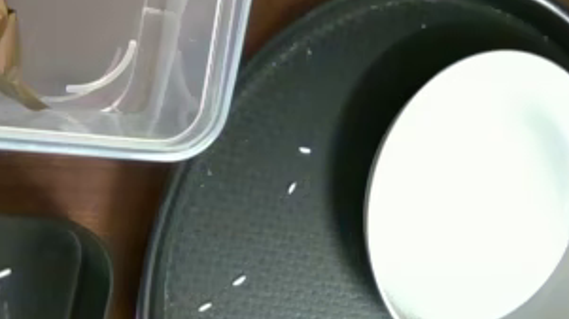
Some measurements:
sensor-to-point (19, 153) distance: 11 inches.
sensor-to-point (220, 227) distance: 13 inches.
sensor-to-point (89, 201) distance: 12 inches.
